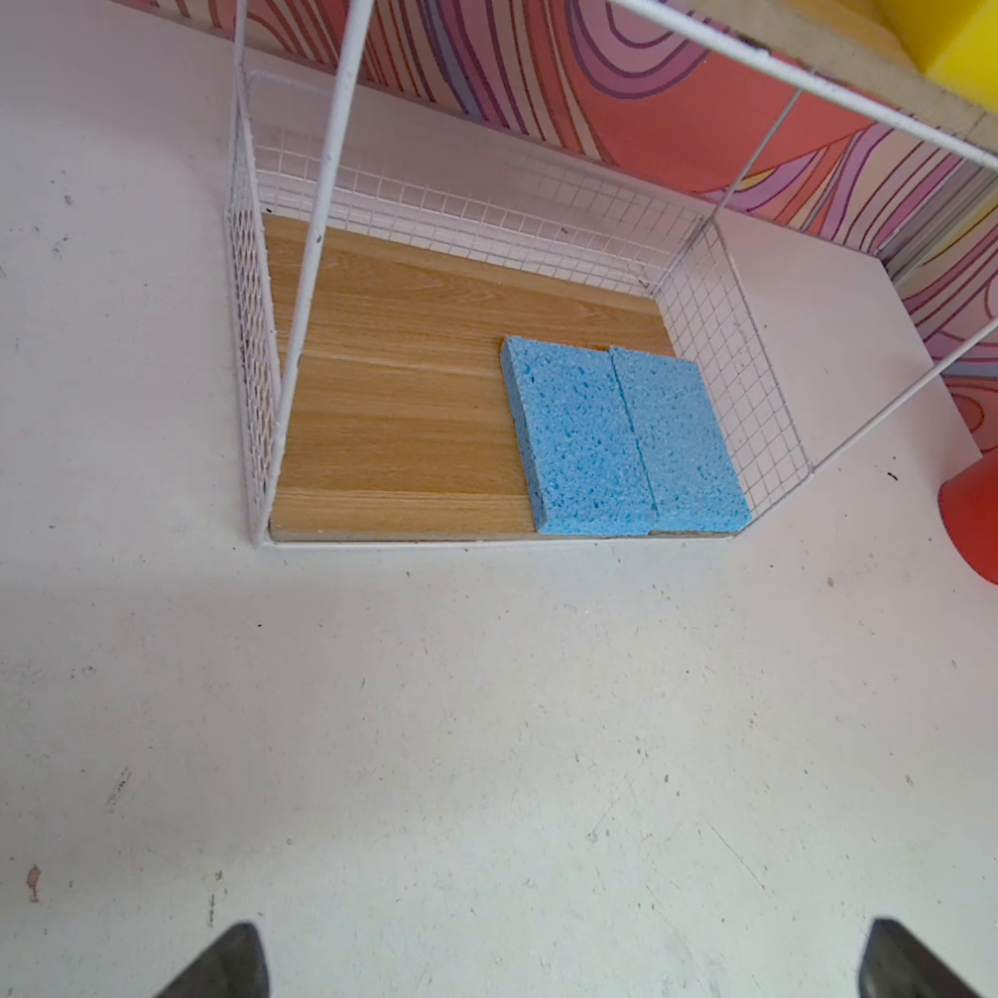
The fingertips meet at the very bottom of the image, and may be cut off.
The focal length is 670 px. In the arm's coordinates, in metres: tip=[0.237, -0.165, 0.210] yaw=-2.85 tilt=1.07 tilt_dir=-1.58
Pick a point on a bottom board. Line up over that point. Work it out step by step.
Bottom board: at (401, 436)
Spot straight below the gripper: (304, 991)
Error right in the picture ~ 0.004 m
Error up in the picture ~ 0.239 m
Picture right, in the arm's axes = (cos(yaw), sin(yaw)) = (cos(-2.85), sin(-2.85)) = (-0.958, -0.287)
Picture up, in the arm's axes = (-sin(yaw), cos(yaw)) = (0.287, -0.958)
Move = error right * picture right + error up * picture up = 0.004 * (-0.958, -0.287) + 0.239 * (0.287, -0.958) = (0.065, -0.230) m
Target = tip + move = (0.237, -0.165) + (0.065, -0.230) = (0.302, -0.395) m
Distance to move = sqrt(0.065**2 + (-0.230)**2) = 0.239 m
Lined up already (within 0.02 m)? 0.239 >= 0.02, so no
